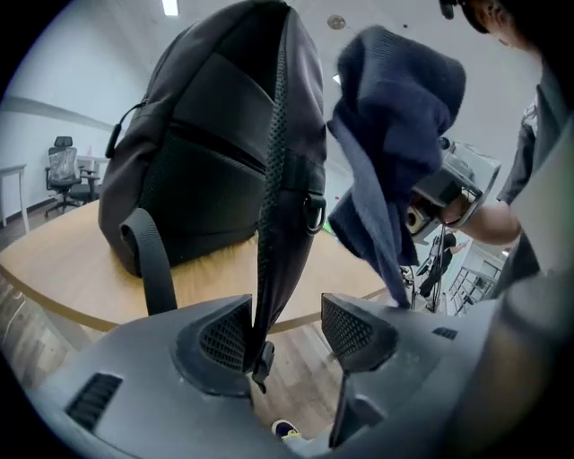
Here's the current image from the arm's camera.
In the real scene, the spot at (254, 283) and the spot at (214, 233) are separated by 9 cm, point to point.
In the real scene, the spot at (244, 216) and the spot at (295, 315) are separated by 17 cm, point to point.
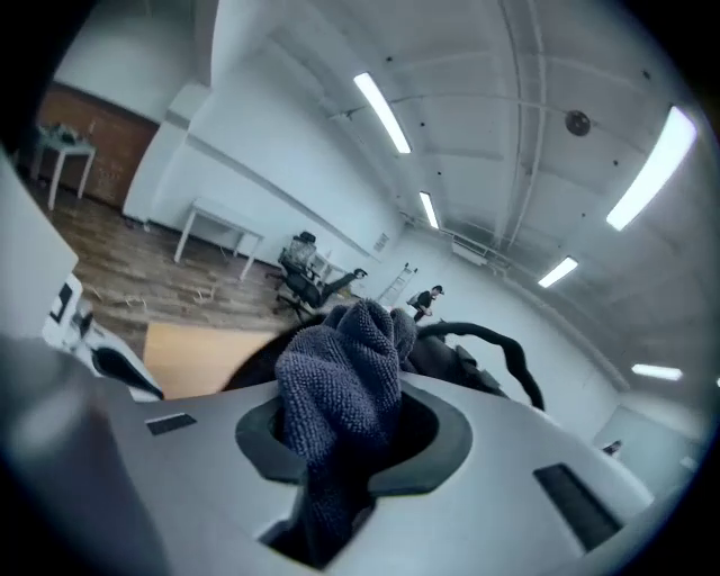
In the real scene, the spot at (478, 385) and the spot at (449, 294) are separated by 457 cm, point to point.
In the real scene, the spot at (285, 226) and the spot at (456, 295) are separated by 425 cm, point to point.
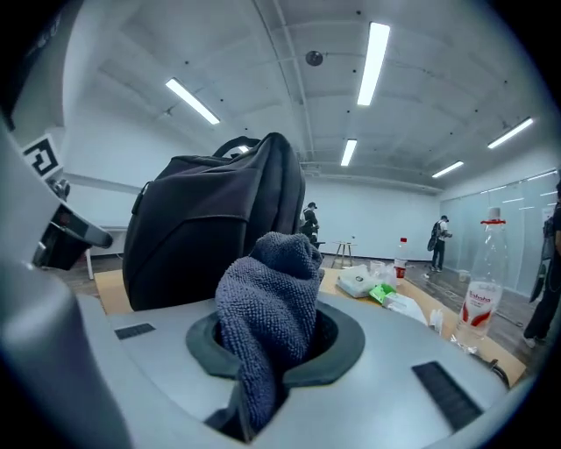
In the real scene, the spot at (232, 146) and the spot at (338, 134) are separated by 402 cm, point to point.
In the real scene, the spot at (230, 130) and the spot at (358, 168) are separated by 424 cm, point to point.
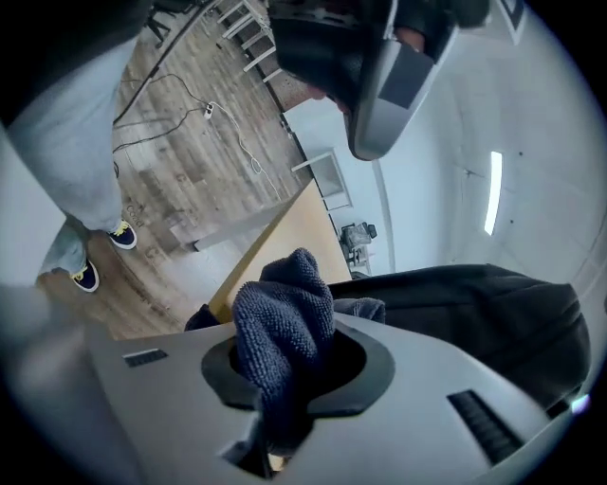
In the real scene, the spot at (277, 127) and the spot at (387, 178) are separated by 236 cm, point to point.
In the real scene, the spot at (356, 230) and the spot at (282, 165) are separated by 215 cm, point to point.
